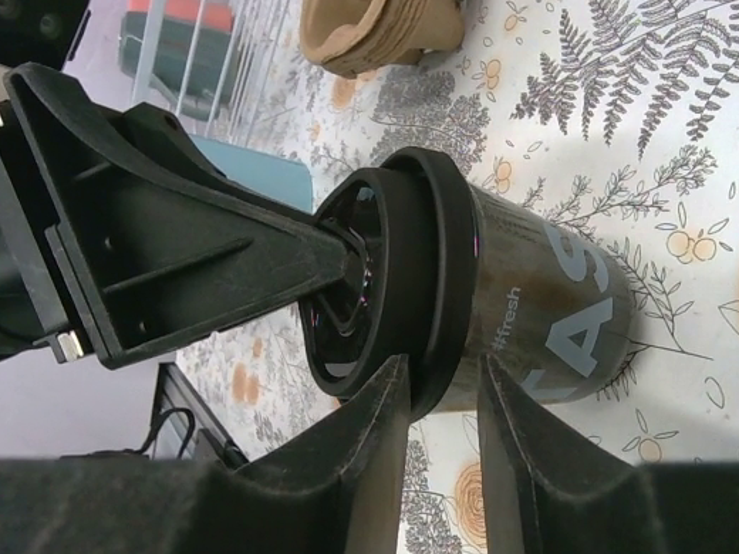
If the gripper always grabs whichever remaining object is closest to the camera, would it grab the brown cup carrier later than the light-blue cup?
no

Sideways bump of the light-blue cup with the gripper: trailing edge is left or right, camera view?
right

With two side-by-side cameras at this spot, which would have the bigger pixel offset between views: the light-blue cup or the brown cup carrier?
the brown cup carrier

